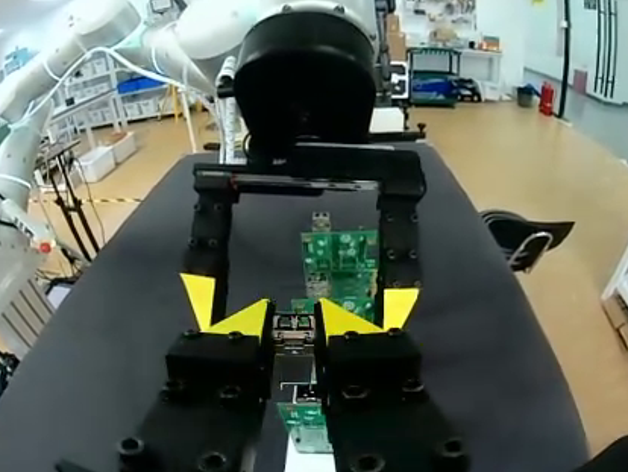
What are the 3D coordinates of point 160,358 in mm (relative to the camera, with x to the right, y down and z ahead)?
(-180, 153, 333)

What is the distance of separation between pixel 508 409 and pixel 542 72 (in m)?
4.972

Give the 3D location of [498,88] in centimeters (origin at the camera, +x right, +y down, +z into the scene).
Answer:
(269.1, -200.4, 369.5)

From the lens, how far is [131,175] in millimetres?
2651

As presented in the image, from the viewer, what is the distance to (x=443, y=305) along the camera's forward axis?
0.373m

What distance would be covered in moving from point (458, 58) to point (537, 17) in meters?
1.511

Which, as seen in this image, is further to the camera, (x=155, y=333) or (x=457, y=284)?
(x=457, y=284)

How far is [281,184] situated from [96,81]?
5641mm

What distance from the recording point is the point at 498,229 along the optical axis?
2.727 ft

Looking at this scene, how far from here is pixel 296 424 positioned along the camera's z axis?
0.562ft

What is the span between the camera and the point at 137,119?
420.4cm

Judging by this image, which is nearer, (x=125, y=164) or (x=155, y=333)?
(x=155, y=333)

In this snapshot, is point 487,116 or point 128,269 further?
point 487,116

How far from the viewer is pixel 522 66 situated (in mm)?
3577

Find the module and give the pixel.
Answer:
[293, 337]

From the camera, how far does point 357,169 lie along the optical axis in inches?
6.84

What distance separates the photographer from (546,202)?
1.731 metres

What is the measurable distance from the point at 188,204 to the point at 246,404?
1.977 ft
